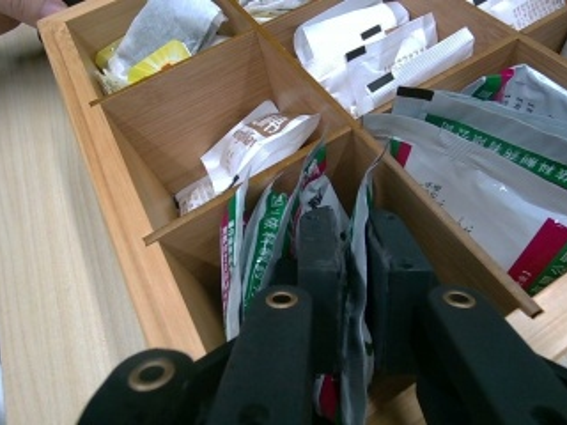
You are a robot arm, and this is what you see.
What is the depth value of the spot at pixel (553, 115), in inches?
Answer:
Roughly 4.5 in.
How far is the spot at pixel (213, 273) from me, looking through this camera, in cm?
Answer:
Roughly 13.5 cm.
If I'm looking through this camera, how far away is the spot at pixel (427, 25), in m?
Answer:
Roughly 0.158 m.
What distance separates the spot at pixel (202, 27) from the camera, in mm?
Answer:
Roughly 175 mm.
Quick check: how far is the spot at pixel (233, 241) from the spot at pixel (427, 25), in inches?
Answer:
Roughly 5.1 in.
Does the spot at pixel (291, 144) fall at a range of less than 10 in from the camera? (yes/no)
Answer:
Yes.
